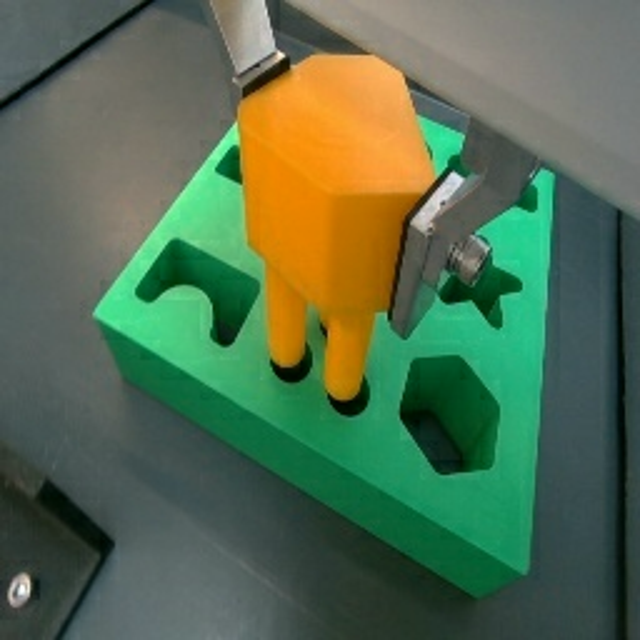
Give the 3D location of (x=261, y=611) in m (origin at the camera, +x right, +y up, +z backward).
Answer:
(-0.026, -0.109, -0.193)

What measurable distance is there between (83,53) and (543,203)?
0.449 metres

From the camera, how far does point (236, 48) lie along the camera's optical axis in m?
0.126

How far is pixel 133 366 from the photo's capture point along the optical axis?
22.2 centimetres

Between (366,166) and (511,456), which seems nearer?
(366,166)

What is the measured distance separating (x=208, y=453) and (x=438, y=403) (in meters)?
0.140

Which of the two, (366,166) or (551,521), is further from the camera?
(551,521)

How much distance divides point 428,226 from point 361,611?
0.525 feet

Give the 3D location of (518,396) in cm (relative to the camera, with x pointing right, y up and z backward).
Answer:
(10.8, -3.0, -20.3)

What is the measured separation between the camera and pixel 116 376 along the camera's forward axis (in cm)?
24.3

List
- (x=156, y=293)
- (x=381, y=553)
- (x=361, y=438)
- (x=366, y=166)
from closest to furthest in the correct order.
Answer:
(x=366, y=166), (x=361, y=438), (x=381, y=553), (x=156, y=293)

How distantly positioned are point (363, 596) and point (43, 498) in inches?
5.87

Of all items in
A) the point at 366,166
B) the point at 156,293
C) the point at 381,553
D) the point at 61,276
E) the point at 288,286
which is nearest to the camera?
the point at 366,166

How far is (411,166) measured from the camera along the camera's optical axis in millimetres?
113

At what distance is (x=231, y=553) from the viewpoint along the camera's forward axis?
203 mm

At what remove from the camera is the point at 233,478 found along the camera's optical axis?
8.70 inches

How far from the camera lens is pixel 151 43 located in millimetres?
424

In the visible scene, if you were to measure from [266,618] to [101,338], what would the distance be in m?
0.166

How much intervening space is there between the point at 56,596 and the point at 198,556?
6.6 cm

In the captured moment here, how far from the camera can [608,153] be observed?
5.9cm

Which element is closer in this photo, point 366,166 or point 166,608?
point 366,166

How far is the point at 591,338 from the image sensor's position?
0.943ft

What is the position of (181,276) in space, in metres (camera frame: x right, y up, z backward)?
(-0.084, 0.021, -0.250)
